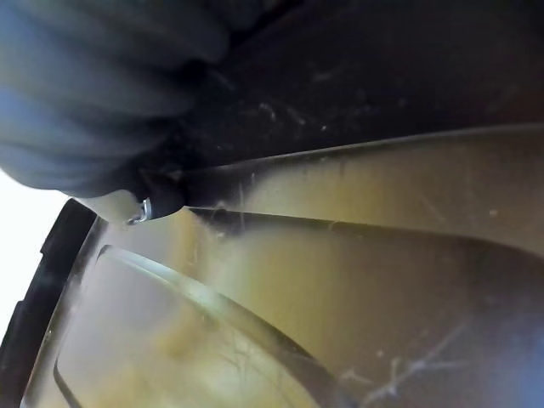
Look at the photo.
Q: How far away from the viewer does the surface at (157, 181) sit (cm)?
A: 10.6 cm
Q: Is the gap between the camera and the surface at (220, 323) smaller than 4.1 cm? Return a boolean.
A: false
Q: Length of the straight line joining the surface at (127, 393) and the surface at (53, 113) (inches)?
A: 4.4 in
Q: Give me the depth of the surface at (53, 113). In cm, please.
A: 6.1 cm
